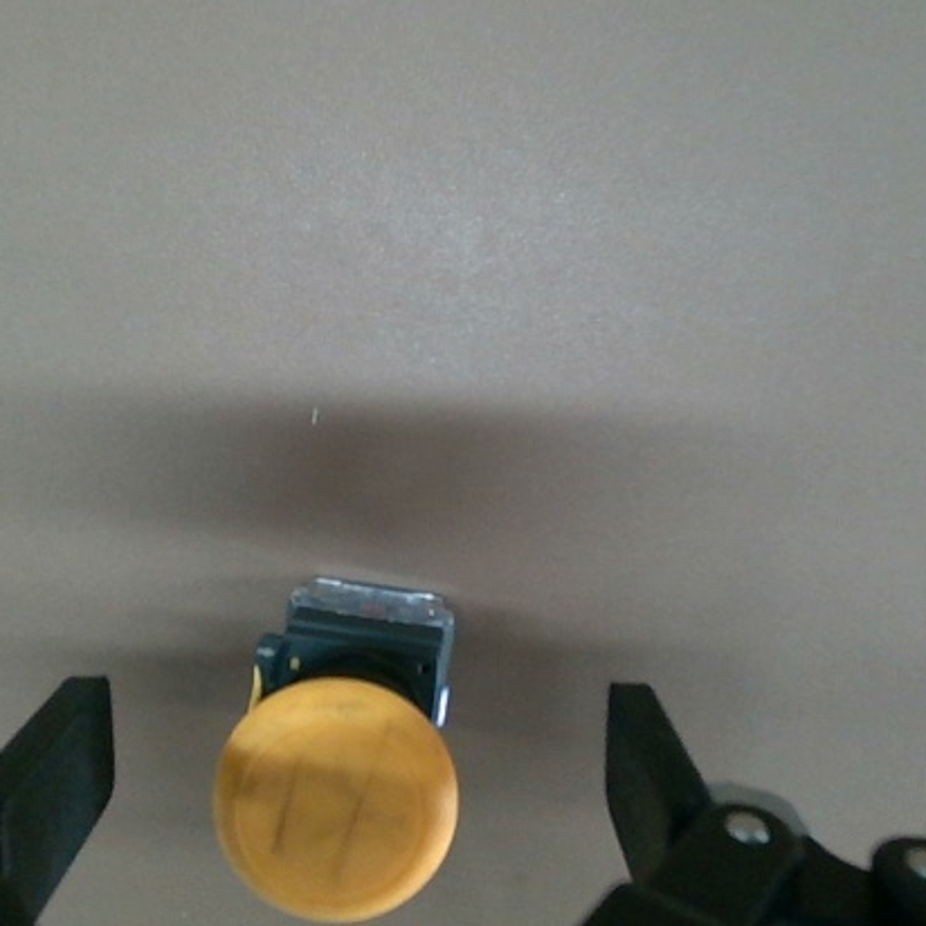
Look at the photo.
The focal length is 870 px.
- fingertips to the yellow button @ (336, 794) under 0.08 meters? True or false?
- true
